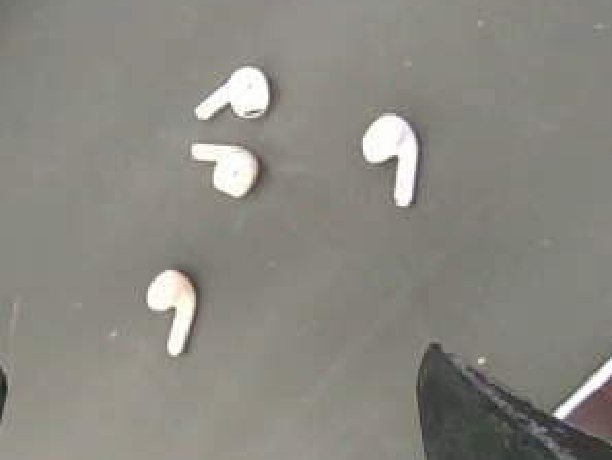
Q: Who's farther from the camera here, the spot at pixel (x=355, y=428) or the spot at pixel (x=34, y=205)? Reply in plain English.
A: Seen from the camera, of the spot at pixel (x=355, y=428) and the spot at pixel (x=34, y=205) the further one is the spot at pixel (x=34, y=205).
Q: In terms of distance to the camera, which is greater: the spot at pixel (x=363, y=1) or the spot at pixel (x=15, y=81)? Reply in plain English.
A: Looking at the spot at pixel (x=363, y=1) and the spot at pixel (x=15, y=81), the one further back is the spot at pixel (x=15, y=81).
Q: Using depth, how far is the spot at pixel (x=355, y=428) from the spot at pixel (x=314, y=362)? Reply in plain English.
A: The spot at pixel (x=355, y=428) and the spot at pixel (x=314, y=362) sit about 27mm from each other.
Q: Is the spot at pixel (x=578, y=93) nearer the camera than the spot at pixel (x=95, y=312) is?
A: yes
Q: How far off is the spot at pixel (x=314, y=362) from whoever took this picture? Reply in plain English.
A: The distance from the camera to the spot at pixel (x=314, y=362) is 290mm.
